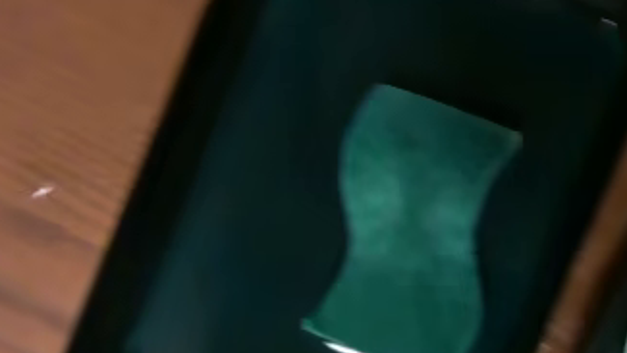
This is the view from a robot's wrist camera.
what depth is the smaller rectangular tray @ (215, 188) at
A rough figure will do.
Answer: Maybe 32 centimeters.
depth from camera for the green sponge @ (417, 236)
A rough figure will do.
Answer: 27 centimeters.
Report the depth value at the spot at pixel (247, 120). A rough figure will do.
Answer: Depth: 32 centimeters.
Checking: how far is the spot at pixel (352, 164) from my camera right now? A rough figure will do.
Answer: It's roughly 28 centimeters from the lens.
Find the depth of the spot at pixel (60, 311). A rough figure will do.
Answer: About 33 centimeters.
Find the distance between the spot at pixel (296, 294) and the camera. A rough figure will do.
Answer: That's 30 centimeters.
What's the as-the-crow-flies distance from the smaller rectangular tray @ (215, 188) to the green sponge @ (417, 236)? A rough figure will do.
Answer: Just about 11 centimeters.
